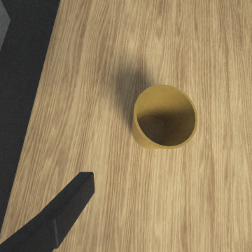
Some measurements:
For this image, determine the depth of point x=235, y=125.
[A] 19.3 cm
[B] 33.1 cm
[C] 56.8 cm
[D] 11.2 cm
[B] 33.1 cm
Which is farther from the spot the photo was taken from, point x=117, y=14 or the cup at x=163, y=118?
[A] the cup at x=163, y=118
[B] point x=117, y=14
[B] point x=117, y=14
Order point x=73, y=153 and point x=7, y=24 by distance to the camera: which is closest?
[A] point x=73, y=153
[B] point x=7, y=24
[A] point x=73, y=153
